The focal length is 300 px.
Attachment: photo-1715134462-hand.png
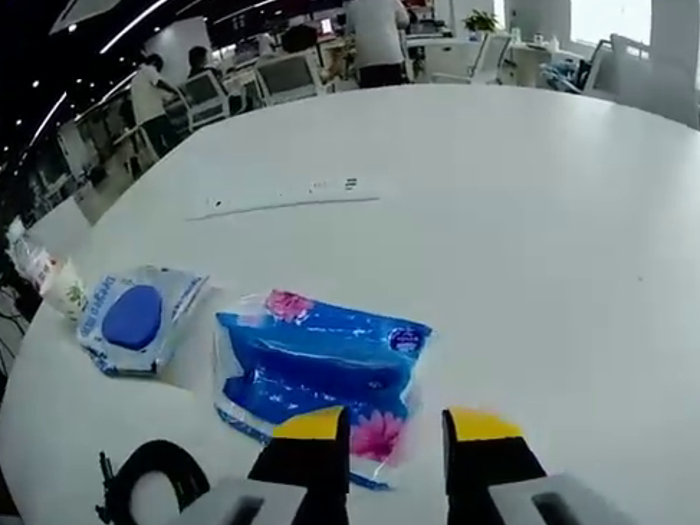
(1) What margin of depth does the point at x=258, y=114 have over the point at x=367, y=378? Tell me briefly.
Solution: The point at x=258, y=114 sits 662 millimeters further back.
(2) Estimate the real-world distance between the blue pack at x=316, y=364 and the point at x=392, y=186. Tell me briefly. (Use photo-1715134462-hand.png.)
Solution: Somewhere around 231 millimeters.
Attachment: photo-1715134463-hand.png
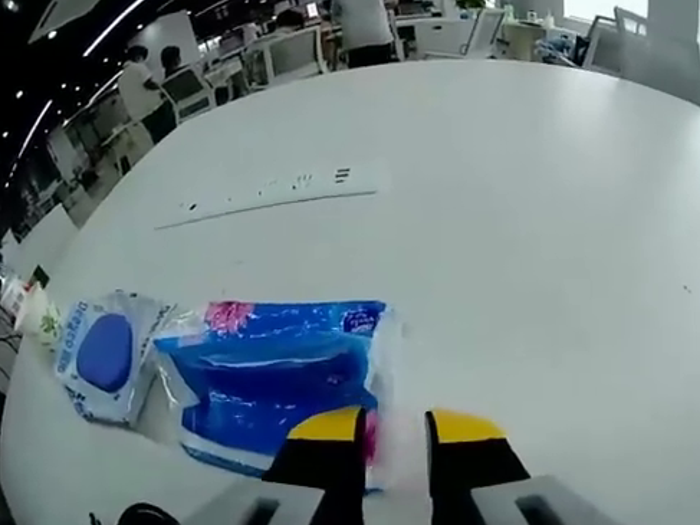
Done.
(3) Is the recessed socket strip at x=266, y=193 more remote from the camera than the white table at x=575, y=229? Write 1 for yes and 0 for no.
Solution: 1
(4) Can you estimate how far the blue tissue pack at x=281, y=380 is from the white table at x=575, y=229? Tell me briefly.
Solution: They're about 218 millimeters apart.
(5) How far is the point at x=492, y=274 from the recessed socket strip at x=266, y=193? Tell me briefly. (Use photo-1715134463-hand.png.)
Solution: Just about 234 millimeters.
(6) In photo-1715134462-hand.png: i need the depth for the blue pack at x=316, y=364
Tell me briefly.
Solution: Roughly 157 millimeters from the viewpoint.
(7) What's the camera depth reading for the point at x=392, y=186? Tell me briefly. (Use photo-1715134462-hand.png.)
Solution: That's 330 millimeters.
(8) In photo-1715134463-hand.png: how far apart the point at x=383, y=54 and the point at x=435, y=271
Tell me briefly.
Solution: Around 2455 millimeters.
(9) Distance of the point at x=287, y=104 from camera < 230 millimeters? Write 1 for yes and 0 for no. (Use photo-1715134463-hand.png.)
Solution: 0
